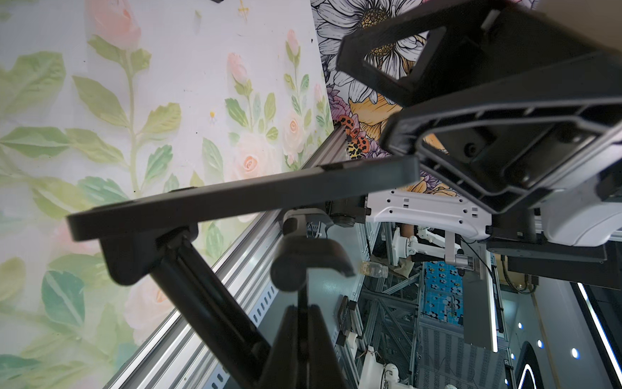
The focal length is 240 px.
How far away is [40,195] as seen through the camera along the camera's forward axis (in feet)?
0.607

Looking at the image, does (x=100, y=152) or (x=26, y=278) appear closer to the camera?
(x=26, y=278)

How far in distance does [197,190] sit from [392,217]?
1.299ft

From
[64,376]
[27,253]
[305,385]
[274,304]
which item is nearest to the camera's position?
[305,385]

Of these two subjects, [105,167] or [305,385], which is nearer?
[305,385]

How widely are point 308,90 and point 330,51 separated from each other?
181 mm

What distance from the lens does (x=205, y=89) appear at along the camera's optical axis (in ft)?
1.019

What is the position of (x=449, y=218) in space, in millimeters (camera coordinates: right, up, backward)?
(229, -36, -404)

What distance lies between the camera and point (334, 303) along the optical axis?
72.9 centimetres

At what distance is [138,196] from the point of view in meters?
0.247

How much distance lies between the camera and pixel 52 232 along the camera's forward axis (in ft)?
0.632

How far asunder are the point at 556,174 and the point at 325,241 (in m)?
0.106

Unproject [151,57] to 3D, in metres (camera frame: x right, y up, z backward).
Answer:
(-0.175, 0.141, -0.251)

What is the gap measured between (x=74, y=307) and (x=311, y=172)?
0.263 metres

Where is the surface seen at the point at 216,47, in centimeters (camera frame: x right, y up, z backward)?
(-13.3, 19.2, -32.2)

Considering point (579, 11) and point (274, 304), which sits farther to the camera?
point (274, 304)

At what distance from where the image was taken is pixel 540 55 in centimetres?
10.3

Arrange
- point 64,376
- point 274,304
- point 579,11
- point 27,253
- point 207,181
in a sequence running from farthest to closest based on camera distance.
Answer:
point 274,304 > point 207,181 > point 64,376 > point 27,253 > point 579,11

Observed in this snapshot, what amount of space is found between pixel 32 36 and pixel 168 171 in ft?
0.466

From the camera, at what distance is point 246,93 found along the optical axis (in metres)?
0.376

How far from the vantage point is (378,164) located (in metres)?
0.077

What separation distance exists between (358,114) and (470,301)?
68.3 cm

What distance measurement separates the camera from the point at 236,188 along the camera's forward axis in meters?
0.076
